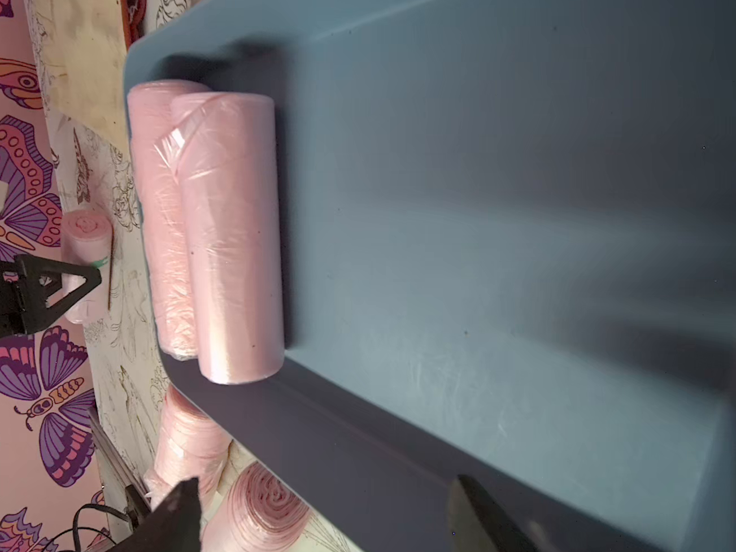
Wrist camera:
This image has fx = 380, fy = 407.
the point at x=18, y=289 or the point at x=659, y=439 in front = point at x=659, y=439
the point at x=188, y=303 depth (from camera) (mm) = 202
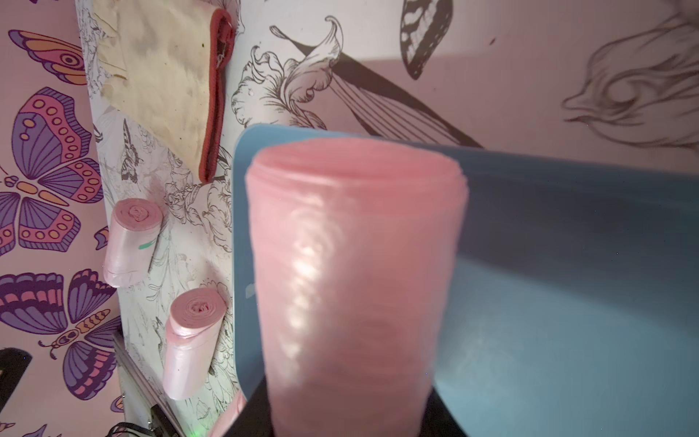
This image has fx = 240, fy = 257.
the point at x=177, y=373 or the point at x=54, y=119 in front = point at x=177, y=373
the point at x=159, y=155 depth (from camera) (mm) = 289
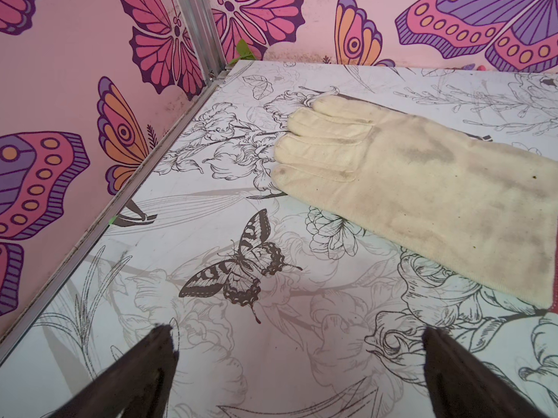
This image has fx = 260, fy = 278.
the point at x=6, y=307 or the point at x=348, y=371 in front = point at x=348, y=371
the point at x=496, y=400 depth (from camera) (mm) = 59
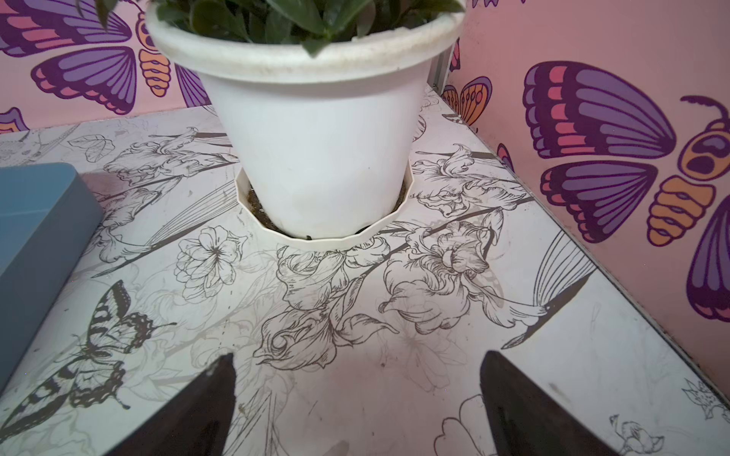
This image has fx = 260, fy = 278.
the point at x=494, y=72 or the point at x=372, y=234 in front = point at x=372, y=234
the point at x=318, y=302 depth (from camera) (mm) = 185
